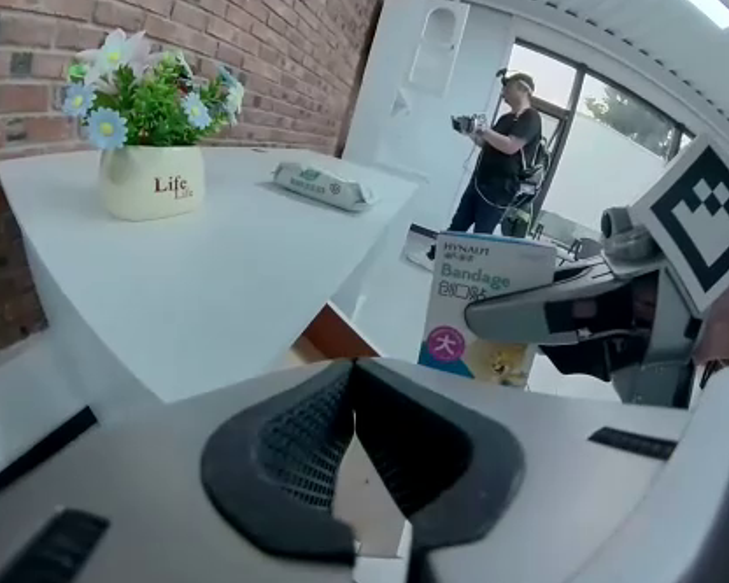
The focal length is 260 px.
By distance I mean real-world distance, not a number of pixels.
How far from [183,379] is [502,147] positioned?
191.0 centimetres

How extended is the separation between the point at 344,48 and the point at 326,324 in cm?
152.1

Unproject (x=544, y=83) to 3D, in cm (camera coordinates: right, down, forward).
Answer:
(216.8, -227.9, 215.5)

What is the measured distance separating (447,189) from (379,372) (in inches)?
116.06

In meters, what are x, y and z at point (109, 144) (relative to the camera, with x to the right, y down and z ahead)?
(-0.208, -0.109, 0.137)

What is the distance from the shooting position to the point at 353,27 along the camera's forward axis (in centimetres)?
103.5

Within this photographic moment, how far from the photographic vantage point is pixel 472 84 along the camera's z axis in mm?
2181

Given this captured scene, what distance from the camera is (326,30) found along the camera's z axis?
0.86 m

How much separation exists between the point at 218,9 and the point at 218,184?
1.889 ft

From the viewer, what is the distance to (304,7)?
65.1 cm

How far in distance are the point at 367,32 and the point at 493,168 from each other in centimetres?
126.5

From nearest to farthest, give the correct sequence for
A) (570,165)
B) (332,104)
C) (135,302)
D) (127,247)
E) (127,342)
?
(127,342)
(135,302)
(127,247)
(332,104)
(570,165)

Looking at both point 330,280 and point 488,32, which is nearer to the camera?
point 330,280

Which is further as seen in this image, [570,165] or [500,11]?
[570,165]

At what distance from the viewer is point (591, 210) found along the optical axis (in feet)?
8.86

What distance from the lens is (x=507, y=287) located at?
181 millimetres

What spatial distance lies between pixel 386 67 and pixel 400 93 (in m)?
0.21

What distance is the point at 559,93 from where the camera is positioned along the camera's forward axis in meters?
2.17

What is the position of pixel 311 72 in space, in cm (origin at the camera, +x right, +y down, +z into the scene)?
(-23.8, -100.0, 93.9)

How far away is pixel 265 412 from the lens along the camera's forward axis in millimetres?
73

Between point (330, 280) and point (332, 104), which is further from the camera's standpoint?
point (332, 104)

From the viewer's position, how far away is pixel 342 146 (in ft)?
5.65

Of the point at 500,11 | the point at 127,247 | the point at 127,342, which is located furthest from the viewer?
the point at 500,11
